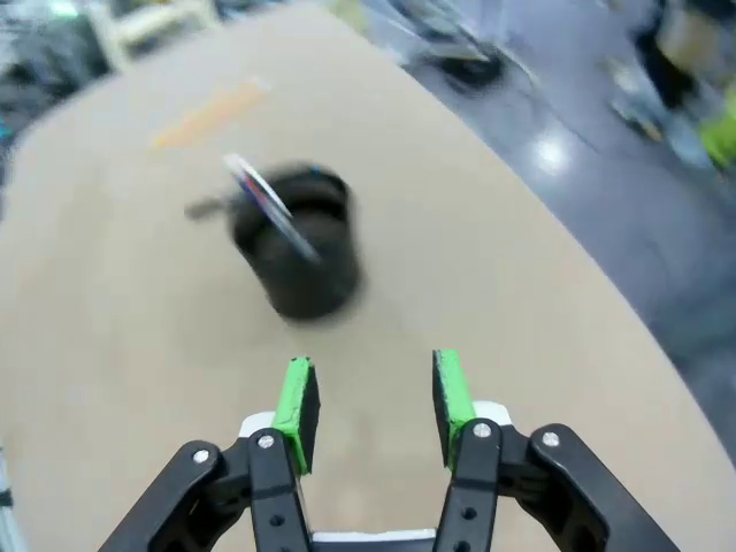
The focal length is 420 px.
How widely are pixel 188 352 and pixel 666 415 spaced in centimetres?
40.3

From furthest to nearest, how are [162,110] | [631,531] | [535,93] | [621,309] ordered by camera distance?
[535,93] > [162,110] > [621,309] > [631,531]

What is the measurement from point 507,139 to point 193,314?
1.607 metres

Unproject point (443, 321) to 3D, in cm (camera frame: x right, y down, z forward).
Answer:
(5.9, 2.9, 32.4)

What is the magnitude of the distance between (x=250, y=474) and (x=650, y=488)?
0.310 meters

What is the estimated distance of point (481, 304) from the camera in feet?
1.078

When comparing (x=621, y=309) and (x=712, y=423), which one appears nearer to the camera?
(x=621, y=309)

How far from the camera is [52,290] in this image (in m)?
0.365

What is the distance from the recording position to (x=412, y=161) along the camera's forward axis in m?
0.406

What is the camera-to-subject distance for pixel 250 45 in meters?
0.561

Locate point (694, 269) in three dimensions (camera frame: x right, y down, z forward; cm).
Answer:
(125.6, -5.6, 126.3)

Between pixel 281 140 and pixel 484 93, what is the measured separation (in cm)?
166.8

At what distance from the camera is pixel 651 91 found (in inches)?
53.83

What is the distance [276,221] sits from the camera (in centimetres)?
24.0

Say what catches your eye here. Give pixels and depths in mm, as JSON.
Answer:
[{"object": "pen holder", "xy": [297, 247], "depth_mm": 245}, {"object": "whitish pen", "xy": [261, 201], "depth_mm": 243}, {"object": "yellow pencil", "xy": [208, 115], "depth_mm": 476}]

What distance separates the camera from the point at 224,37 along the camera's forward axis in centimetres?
58.8

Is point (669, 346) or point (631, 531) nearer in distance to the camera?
point (631, 531)

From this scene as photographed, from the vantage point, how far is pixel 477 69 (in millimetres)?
1836
